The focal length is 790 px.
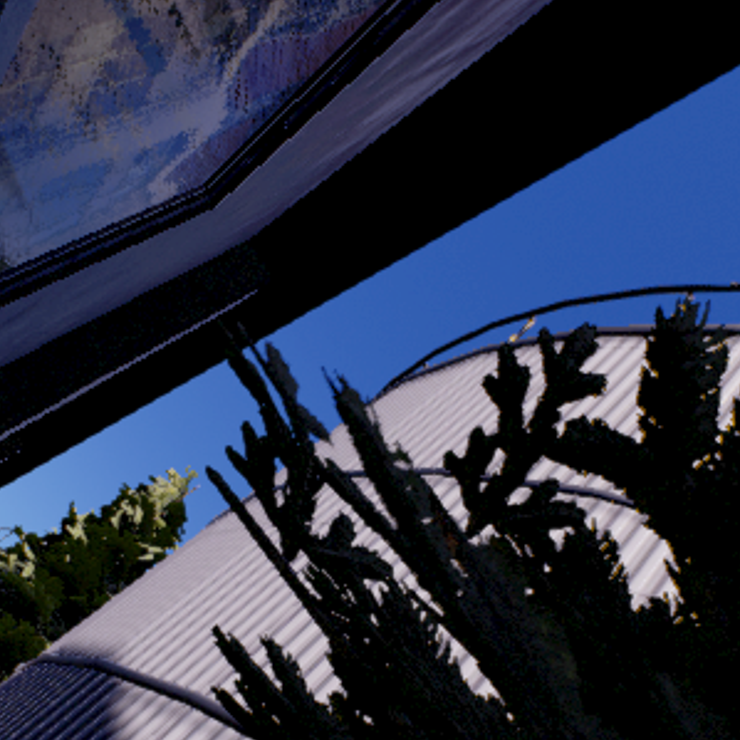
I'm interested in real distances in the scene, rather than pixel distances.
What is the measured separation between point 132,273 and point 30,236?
222 centimetres

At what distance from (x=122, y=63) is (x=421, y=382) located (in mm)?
8007

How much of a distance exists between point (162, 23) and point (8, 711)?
19.2ft

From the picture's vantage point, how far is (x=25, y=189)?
11.3 ft

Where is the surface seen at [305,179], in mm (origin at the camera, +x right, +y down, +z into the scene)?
(-582, -1547, 7216)

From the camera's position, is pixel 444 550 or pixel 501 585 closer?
pixel 501 585

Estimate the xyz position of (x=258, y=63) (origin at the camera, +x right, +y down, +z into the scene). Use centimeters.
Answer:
(-51, -131, 381)

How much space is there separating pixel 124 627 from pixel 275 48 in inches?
204

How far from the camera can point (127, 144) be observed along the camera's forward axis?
374 cm

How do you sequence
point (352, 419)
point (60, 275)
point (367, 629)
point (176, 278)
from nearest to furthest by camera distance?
point (352, 419) < point (367, 629) < point (60, 275) < point (176, 278)

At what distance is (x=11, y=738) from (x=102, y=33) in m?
5.24

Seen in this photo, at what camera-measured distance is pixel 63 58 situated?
256cm

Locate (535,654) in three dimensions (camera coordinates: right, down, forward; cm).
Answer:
(12, 22, 57)

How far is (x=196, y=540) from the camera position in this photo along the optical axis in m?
8.96

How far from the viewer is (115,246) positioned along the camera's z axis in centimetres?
521

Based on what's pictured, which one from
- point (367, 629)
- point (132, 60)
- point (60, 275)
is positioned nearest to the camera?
point (367, 629)

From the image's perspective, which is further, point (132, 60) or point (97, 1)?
point (132, 60)

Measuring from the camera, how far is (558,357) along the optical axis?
3.78ft

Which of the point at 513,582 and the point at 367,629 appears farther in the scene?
the point at 367,629

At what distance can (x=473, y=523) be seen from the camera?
1345 millimetres

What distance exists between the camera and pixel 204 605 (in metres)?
6.49

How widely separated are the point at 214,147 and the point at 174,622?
12.6 ft

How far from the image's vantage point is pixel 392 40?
4.38 m
